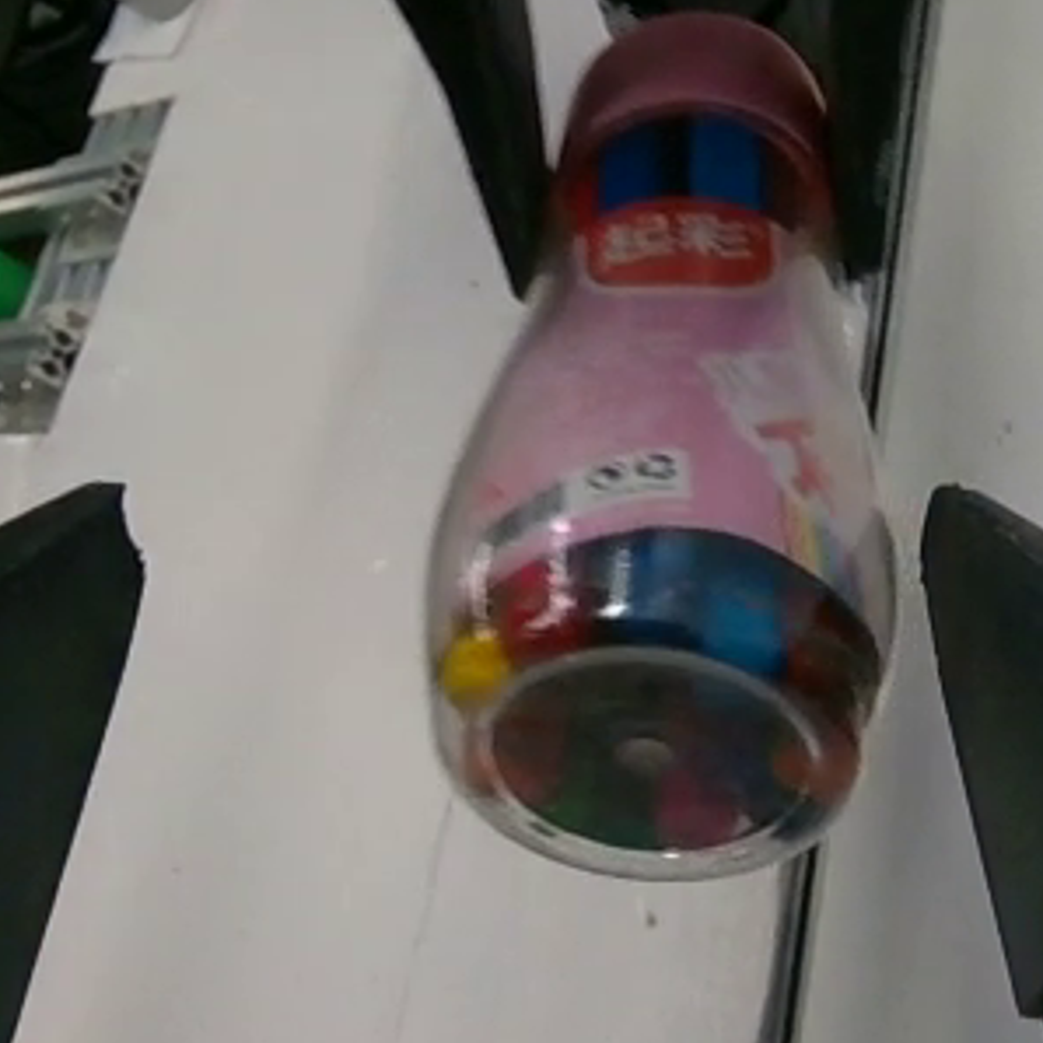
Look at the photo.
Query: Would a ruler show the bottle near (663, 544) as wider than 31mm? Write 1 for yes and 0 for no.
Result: 1
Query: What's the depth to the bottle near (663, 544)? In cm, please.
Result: Approx. 12.0cm
